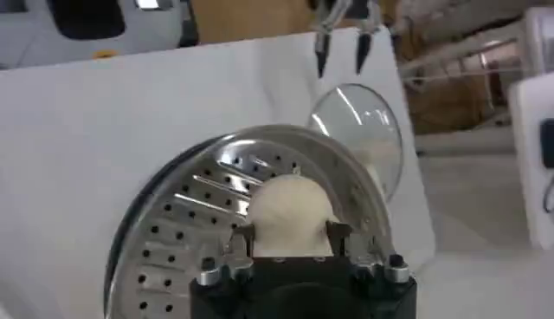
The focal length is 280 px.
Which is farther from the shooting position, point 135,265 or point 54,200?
point 54,200

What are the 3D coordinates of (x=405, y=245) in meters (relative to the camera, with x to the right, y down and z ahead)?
(0.307, 0.199, 0.681)

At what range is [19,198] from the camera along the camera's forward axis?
1.080ft

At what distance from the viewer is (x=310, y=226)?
0.192 meters

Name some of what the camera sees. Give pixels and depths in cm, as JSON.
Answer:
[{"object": "tray", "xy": [186, 225], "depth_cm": 28.2}]

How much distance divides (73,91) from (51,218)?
0.162 m

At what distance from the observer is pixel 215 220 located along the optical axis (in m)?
0.300

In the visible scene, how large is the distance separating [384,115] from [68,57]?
0.823m

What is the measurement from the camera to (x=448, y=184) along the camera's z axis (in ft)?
3.900

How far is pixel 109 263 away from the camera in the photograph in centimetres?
24.6

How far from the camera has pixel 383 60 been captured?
657 millimetres

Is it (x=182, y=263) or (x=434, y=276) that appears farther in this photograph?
(x=434, y=276)

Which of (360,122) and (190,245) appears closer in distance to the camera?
(190,245)

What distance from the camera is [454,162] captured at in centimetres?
145.3

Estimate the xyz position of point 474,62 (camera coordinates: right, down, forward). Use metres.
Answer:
(1.577, -0.809, 2.245)

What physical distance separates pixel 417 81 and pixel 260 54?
5.608ft

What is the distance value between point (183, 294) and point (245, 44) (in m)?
0.398

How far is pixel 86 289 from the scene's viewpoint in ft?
1.174
